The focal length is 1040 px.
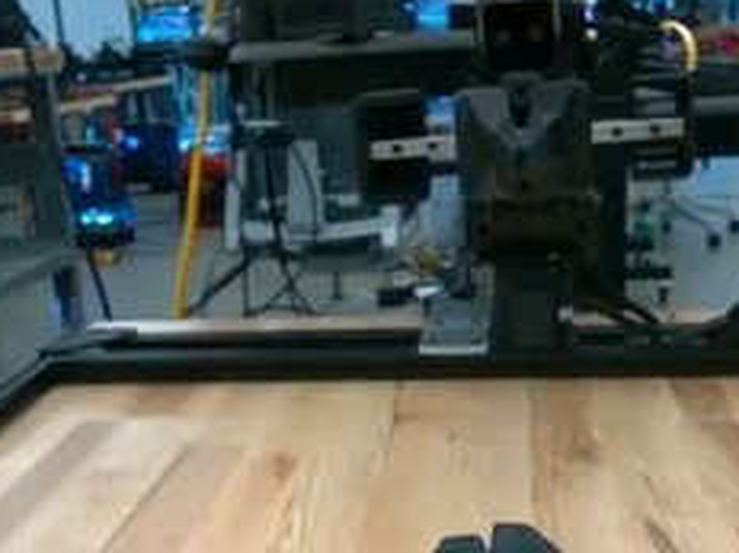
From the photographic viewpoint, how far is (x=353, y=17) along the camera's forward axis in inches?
49.04

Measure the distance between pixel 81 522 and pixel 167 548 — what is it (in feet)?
0.22

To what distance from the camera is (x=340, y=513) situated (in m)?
0.56

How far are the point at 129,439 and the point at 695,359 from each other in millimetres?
413

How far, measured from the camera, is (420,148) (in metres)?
0.62

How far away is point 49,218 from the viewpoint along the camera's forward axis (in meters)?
3.53

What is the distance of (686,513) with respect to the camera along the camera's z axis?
53.3cm

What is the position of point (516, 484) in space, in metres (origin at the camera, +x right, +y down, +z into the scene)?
(0.084, 0.119, 0.582)

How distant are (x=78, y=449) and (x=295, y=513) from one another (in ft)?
0.62

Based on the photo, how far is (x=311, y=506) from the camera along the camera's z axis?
0.57 meters

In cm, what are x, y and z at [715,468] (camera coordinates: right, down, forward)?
(20.0, 11.1, 58.6)

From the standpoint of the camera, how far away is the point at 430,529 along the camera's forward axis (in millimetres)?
534

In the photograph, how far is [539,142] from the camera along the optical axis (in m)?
0.59

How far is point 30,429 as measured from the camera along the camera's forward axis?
722mm

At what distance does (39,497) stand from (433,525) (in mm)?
239

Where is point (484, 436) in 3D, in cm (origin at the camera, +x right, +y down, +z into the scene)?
(7.4, 10.3, 65.7)
